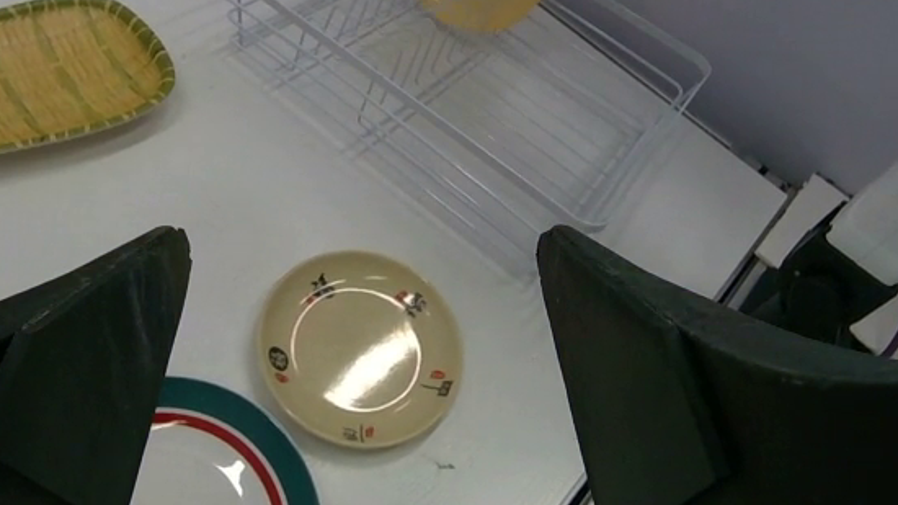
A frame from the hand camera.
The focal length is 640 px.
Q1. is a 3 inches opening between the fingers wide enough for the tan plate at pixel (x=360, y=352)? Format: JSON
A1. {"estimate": false}

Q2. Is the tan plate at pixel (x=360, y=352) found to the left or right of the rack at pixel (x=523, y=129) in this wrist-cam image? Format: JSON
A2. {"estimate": "left"}

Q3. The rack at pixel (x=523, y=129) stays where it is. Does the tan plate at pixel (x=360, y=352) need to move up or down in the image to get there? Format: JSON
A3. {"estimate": "up"}

